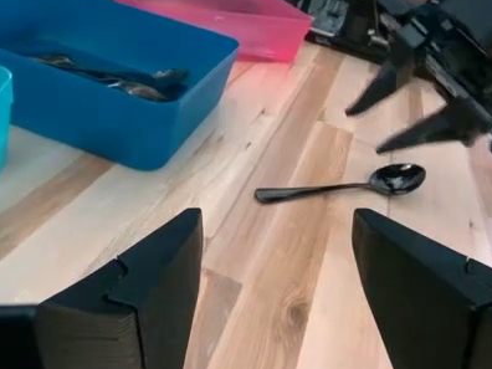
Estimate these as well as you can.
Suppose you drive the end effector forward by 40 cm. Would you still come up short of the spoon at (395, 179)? No.
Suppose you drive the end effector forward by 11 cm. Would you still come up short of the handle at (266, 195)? Yes.
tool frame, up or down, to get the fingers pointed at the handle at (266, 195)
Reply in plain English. For pointing at the handle at (266, 195), the required vertical shift in the gripper's frame is down.
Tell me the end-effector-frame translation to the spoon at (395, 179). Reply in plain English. The hand-frame displacement from the fingertips to the spoon at (395, 179) is 13.1 cm to the right, 9.0 cm down and 24.3 cm forward.
